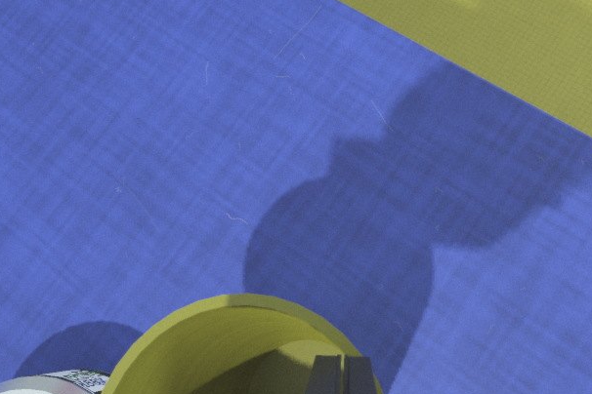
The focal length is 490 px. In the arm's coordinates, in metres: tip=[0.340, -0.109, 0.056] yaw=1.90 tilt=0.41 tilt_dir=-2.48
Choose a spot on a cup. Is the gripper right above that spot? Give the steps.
Cup: at (222, 372)
Where the gripper would land: (349, 359)
Gap right in the picture ≈ -0.051 m
Gap up in the picture ≈ -0.009 m
Picture right, in the arm's axes = (cos(yaw), sin(yaw)) = (cos(1.90), sin(1.90)) = (-0.323, 0.946)
Picture up, in the arm's axes = (-sin(yaw), cos(yaw)) = (-0.946, -0.323)
Move = gap right · picture right + gap up · picture up = -0.051 · (-0.323, 0.946) + (-0.009) · (-0.946, -0.323) = (0.025, -0.045) m
Goal = tip + move = (0.340, -0.109) + (0.025, -0.045) = (0.365, -0.154) m
Length of the move = √(0.025² + (-0.045)²) = 0.051 m
Lined up (within 0.02 m)? 0.051 ≥ 0.02, so no
